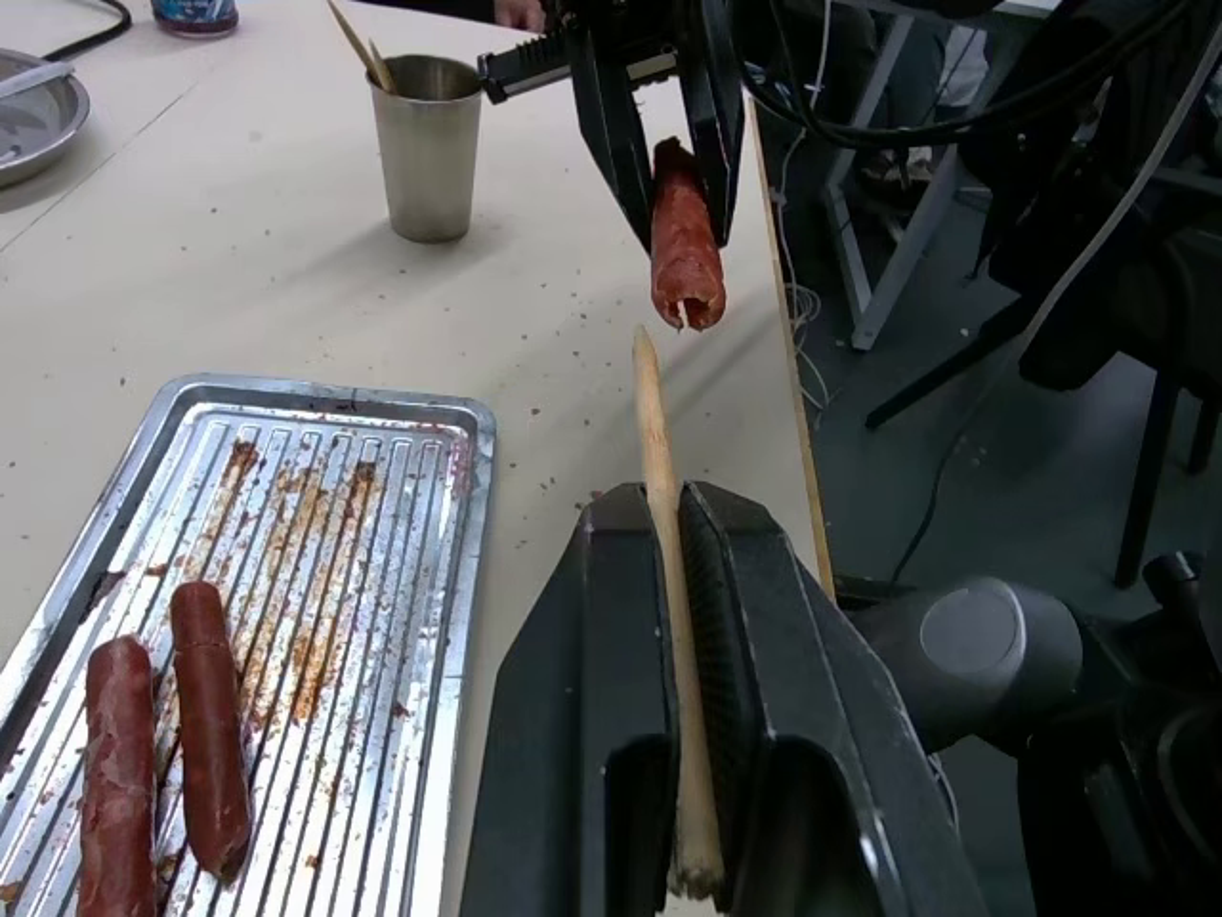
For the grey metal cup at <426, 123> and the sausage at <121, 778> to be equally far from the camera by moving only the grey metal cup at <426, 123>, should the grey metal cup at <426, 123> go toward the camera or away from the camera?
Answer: toward the camera
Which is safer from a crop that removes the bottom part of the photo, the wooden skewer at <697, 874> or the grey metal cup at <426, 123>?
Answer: the grey metal cup
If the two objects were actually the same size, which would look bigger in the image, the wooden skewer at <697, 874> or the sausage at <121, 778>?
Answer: the wooden skewer
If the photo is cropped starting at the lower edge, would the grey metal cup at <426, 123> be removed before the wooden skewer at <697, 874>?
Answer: no
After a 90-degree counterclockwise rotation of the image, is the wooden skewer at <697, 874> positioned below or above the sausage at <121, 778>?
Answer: above
